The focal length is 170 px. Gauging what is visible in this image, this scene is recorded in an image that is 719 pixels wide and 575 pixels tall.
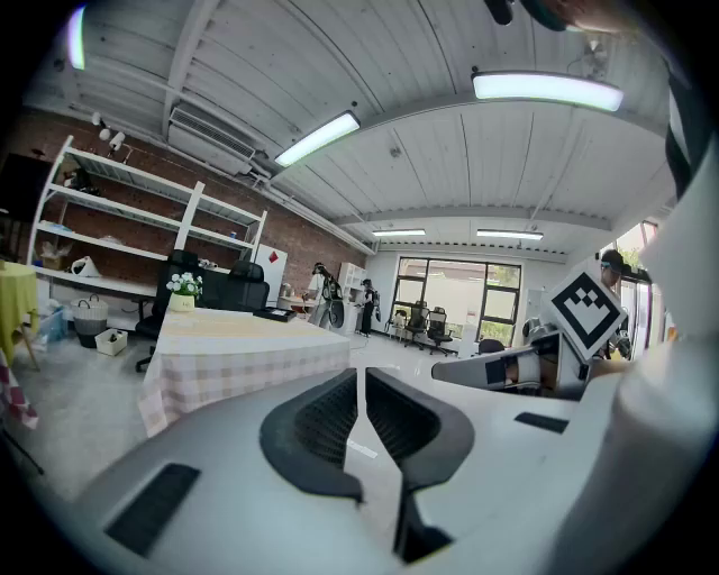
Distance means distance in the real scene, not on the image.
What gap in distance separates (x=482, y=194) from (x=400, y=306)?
354.4 centimetres

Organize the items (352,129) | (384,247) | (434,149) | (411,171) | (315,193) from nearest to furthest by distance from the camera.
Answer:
(352,129) → (434,149) → (411,171) → (315,193) → (384,247)

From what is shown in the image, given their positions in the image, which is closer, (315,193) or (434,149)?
(434,149)

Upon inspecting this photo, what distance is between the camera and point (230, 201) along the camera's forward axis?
2213 millimetres

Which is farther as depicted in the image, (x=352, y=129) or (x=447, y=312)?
(x=447, y=312)

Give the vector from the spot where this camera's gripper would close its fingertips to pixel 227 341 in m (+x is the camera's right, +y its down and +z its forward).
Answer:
(-0.447, 0.132, 0.360)

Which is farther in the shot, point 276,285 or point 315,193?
point 315,193

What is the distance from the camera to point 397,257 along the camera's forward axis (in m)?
5.049

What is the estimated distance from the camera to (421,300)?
15.360 ft

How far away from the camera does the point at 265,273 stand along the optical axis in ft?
7.789

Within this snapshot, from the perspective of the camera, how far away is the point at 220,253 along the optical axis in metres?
2.221

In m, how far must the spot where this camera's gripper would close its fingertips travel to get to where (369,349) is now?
3.359

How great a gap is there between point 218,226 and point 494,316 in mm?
6133

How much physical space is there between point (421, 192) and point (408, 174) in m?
0.466

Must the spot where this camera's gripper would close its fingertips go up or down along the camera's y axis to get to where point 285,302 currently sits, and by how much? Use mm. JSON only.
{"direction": "down", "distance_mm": 236}

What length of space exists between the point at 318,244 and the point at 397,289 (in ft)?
8.777

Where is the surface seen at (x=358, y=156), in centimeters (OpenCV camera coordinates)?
(0.3, -176.9, 197.1)

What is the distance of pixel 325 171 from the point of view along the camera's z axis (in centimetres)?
236.9

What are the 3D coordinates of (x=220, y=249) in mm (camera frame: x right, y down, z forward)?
(-2178, -584, 2217)

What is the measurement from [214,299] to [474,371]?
206.6 centimetres

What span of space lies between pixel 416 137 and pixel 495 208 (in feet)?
5.907

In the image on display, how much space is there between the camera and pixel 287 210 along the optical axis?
3.120 metres

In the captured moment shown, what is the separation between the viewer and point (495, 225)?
2.708 metres

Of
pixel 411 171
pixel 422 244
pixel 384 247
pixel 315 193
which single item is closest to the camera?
pixel 411 171

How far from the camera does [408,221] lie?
11.716ft

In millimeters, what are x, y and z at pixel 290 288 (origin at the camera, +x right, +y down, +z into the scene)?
(-1416, 28, 3375)

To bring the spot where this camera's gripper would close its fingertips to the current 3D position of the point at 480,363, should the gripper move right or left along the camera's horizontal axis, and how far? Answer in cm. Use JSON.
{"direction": "right", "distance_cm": 10.3}
